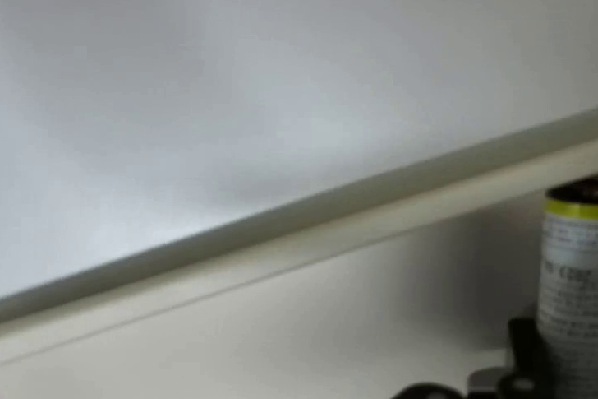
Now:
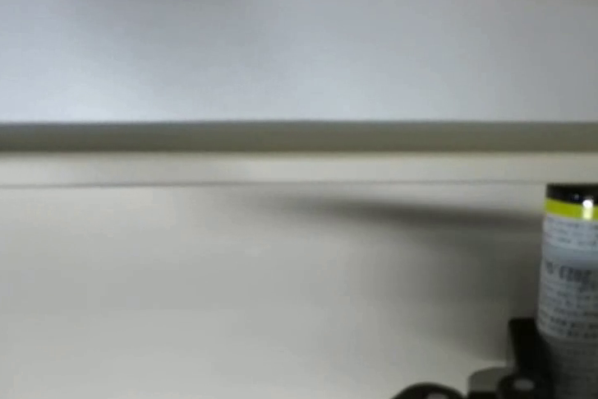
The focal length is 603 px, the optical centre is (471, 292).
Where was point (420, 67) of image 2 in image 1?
[474, 91]
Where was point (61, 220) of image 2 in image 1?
[185, 335]
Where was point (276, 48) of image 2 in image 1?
[337, 116]
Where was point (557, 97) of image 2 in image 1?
out of view
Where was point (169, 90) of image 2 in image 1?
[251, 186]
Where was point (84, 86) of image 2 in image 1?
[175, 206]
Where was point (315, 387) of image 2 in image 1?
out of view
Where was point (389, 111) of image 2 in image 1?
[455, 142]
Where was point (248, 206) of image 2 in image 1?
[348, 271]
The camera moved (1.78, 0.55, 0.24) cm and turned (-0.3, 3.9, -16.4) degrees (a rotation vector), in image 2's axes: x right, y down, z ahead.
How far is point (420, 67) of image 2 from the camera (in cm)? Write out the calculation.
Same point in image 1: (474, 91)
Lens distortion: small
Without the rotation = (474, 91) rotated by (0.3, -3.9, 16.4) degrees = (491, 91)
Parallax in x = 491 - 420 = 71 px
Pixels from centre = 491 - 471 = 20 px
Depth = (focal length * move right - pixels from centre * move ahead) / parallax = (603 * 1.78 - 20 * 0.24) / 71 = (1073.34 - 4.8) / 71 = 1068.54 / 71 = 15.0 cm
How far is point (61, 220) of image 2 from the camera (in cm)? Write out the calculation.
Same point in image 1: (185, 335)
Lens distortion: small
Without the rotation = (185, 335) rotated by (0.3, -3.9, 16.4) degrees = (133, 242)
Parallax in x = 133 - 61 = 72 px
Pixels from centre = 133 - 471 = -338 px
Depth = (focal length * move right - pixels from centre * move ahead) / parallax = (603 * 1.78 - (-338) * 0.24) / 72 = (1073.34 - (-81.12)) / 72 = 1154.46 / 72 = 16.0 cm
